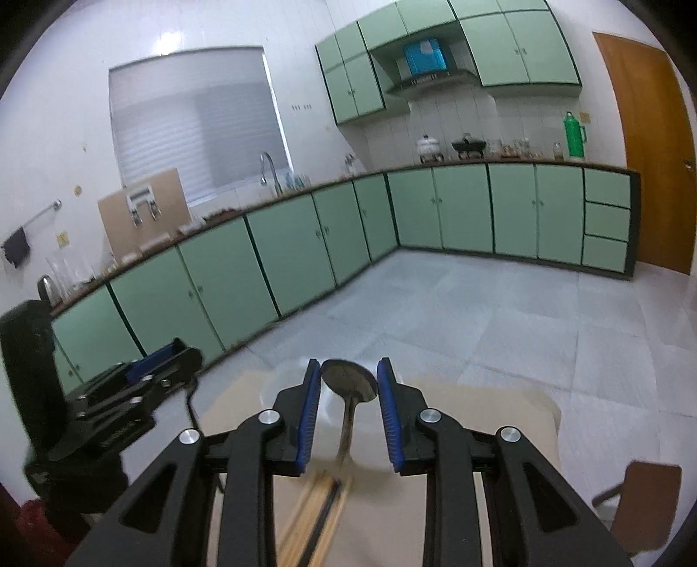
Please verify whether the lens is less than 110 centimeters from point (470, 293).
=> Nope
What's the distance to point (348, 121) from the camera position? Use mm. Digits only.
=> 2282
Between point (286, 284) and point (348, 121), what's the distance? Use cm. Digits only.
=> 183.3
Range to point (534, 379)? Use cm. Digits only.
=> 85.4
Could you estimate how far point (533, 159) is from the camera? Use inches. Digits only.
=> 51.4
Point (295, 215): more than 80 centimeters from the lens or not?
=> Yep
